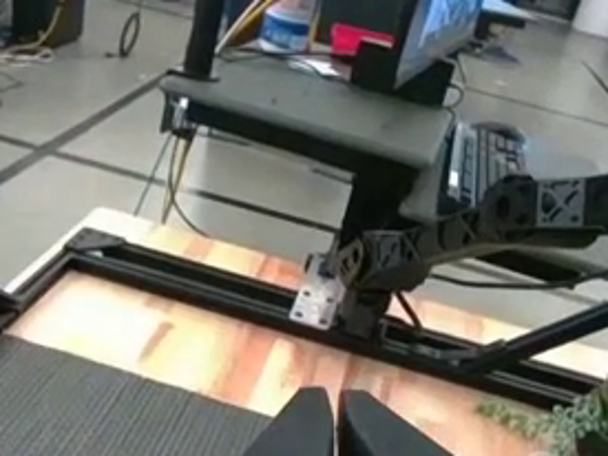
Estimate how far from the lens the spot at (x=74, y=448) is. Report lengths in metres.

0.556

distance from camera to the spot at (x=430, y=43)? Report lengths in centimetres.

114.5

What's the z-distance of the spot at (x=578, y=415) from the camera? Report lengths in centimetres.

68.7

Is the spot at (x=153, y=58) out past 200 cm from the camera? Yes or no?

Yes.

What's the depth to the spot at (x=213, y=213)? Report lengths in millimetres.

2618

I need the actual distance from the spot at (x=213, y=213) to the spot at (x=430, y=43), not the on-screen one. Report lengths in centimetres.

158.1

